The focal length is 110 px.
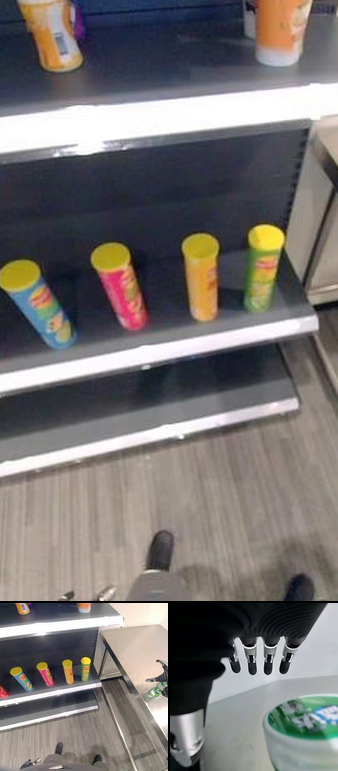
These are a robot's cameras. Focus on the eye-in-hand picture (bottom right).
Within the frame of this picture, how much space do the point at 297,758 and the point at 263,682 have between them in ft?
1.92

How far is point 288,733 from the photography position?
12.1 centimetres

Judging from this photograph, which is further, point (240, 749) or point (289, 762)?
point (240, 749)

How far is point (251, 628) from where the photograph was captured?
0.07 m

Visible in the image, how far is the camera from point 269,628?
2.71 inches

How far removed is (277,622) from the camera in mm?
65

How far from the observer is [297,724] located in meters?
0.14

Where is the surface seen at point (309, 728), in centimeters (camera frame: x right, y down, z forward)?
(6.7, 5.0, 12.8)

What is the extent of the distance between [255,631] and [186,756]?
8.4 centimetres

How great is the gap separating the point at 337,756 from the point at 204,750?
17.4cm

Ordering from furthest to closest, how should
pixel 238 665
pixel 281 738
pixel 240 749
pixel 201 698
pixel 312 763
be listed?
pixel 238 665, pixel 240 749, pixel 281 738, pixel 312 763, pixel 201 698

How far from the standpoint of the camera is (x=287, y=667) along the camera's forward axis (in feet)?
0.55

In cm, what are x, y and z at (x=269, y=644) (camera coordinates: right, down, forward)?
(1.9, -5.3, 14.1)

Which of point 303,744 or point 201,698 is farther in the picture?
point 303,744

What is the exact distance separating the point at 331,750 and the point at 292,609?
0.12 metres

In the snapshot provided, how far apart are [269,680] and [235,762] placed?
599 millimetres

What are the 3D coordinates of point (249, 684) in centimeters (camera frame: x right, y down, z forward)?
(-2.7, -1.4, 62.9)

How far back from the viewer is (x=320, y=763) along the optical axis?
0.09 meters

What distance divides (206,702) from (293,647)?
0.11 metres

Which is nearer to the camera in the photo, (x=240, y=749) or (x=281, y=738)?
(x=281, y=738)

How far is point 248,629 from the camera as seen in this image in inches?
2.59

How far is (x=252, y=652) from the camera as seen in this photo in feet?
0.50

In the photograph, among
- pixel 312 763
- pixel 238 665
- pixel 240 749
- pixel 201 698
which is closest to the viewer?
pixel 201 698
